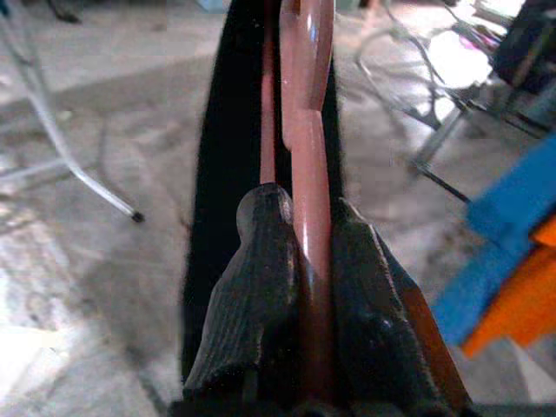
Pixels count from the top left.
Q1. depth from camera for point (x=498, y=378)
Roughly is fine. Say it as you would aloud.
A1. eighty-one centimetres

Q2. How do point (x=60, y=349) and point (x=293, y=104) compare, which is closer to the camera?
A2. point (x=293, y=104)

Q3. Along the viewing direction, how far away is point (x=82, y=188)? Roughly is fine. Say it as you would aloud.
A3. one hundred three centimetres

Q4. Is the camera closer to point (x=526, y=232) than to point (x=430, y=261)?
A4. yes

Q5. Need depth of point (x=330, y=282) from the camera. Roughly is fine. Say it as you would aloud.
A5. seven centimetres

